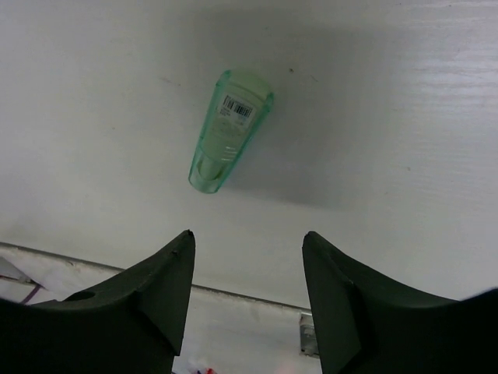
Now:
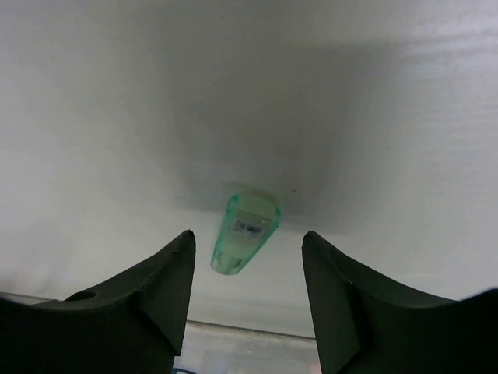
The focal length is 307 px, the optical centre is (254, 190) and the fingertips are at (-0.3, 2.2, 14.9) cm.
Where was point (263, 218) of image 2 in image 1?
[253, 94]
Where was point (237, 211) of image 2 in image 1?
[227, 85]
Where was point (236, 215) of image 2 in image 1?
[226, 89]
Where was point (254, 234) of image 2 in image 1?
[241, 118]
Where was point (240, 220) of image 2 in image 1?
[229, 96]
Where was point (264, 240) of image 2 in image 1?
[251, 131]
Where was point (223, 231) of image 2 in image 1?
[209, 119]
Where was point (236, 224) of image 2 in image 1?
[224, 104]
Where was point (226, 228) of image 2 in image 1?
[212, 113]
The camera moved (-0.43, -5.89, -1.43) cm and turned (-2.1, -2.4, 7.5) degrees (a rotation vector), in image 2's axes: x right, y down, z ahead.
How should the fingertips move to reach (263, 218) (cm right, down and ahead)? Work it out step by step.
Same point in image 1: (253, 94)
Lens distortion: small
Without the rotation = (253, 94) rotated by (2.1, 2.4, -7.5) degrees = (252, 82)
Parallax in y = 82 - 218 = -136 px
Pixels from centre = 82 - 190 = -108 px
Depth = (focal length · move down - pixels from centre · move ahead) / parallax = (307 · (-5.89) - (-108) · (-1.43)) / (-136) = (-1808.23 - 154.44) / (-136) = -1962.67 / (-136) = 14.4 cm
Right of the camera = (x - centre x) · depth / focal length = (263 - 254) · 14.4 / 307 = 0.4 cm
Down from the camera = (y - centre y) · depth / focal length = (218 - 190) · 14.4 / 307 = 1.3 cm
From the fingertips = (right, down, depth) - fingertips = (0.4, 1.3, 14.4) - (-0.3, 2.2, 14.9) = (0.7, -0.9, -0.5) cm
Between the fingers? yes
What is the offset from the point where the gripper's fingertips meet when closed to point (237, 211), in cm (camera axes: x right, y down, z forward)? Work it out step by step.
Same point in image 1: (227, 85)
Lens distortion: small
Without the rotation = (227, 85) rotated by (2.1, 2.4, -7.5) degrees = (225, 76)
Parallax in y = 76 - 211 = -135 px
Pixels from centre = 76 - 190 = -114 px
Depth = (focal length · move down - pixels from centre · move ahead) / parallax = (307 · (-5.89) - (-114) · (-1.43)) / (-135) = (-1808.23 - 163.02) / (-135) = -1971.25 / (-135) = 14.6 cm
Right of the camera = (x - centre x) · depth / focal length = (237 - 254) · 14.6 / 307 = -0.8 cm
Down from the camera = (y - centre y) · depth / focal length = (211 - 190) · 14.6 / 307 = 1.0 cm
From the fingertips = (right, down, depth) - fingertips = (-0.8, 1.0, 14.6) - (-0.3, 2.2, 14.9) = (-0.5, -1.2, -0.3) cm
Between the fingers? maybe
